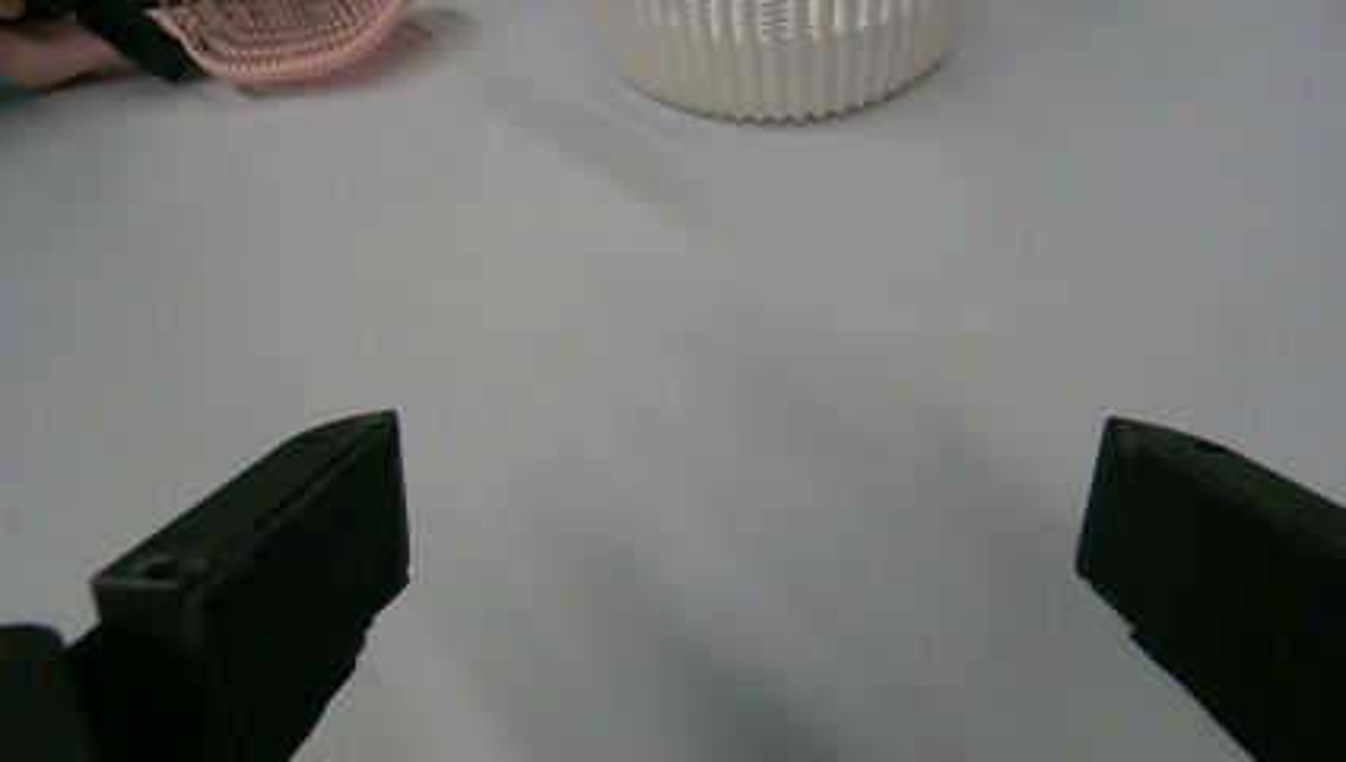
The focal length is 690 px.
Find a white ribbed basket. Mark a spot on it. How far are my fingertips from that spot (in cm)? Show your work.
Where the fingertips would meet: at (726, 420), depth ≈ 11.2 cm
White ribbed basket: at (744, 58), depth ≈ 22.5 cm
Forward = object depth - fingertip depth = 22.5 - 11.2 = 11.3 cm
Right of the fingertips ≈ 1.5 cm
Down from the fingertips ≈ -11.2 cm
Straight-line distance = √(forward² + right² + down²) = √(11.3² + 1.5² + (-11.2)²) = 16.0 cm
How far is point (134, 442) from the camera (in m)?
0.201
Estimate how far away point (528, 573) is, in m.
0.156
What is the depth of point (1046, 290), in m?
0.182
